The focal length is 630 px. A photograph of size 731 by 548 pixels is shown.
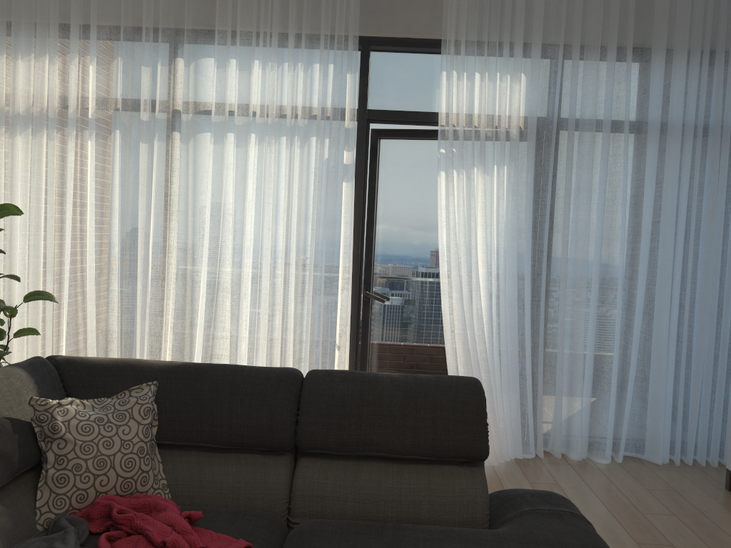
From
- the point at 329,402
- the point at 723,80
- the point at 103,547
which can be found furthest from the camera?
the point at 723,80

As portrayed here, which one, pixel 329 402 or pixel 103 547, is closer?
pixel 103 547

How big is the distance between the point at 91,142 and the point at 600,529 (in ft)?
11.1

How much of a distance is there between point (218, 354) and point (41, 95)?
1846mm

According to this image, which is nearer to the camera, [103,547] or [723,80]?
[103,547]

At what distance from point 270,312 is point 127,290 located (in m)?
0.88

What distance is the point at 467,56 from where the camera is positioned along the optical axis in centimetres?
364

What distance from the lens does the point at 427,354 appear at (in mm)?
4161

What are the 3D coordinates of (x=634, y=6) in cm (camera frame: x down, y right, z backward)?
(-159, 160, -376)

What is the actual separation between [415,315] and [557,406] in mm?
1045

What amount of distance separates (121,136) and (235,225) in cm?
85

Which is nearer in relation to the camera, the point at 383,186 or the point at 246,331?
the point at 246,331

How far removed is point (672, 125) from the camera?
3624 mm

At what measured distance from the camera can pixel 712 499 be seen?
3259 millimetres

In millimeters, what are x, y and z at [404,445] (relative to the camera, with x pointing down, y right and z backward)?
(564, 128, -2081)

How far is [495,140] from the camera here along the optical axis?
12.3ft

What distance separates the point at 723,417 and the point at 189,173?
11.5ft

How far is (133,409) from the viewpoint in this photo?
202cm

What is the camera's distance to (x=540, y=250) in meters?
3.68

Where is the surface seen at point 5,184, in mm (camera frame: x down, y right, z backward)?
(-535, -2149, -3778)

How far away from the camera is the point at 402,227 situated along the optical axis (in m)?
4.16

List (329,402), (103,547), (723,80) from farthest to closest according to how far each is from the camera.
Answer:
(723,80) → (329,402) → (103,547)

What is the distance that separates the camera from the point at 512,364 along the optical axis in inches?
144
